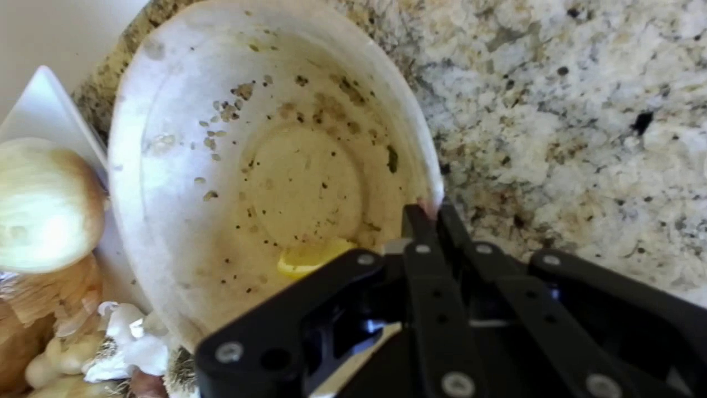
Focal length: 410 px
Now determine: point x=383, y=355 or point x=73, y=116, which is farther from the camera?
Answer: Point x=73, y=116
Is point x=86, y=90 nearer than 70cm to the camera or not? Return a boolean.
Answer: True
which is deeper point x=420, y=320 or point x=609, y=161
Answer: Point x=609, y=161
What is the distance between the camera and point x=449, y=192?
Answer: 22.5cm
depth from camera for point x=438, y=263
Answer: 11.9cm
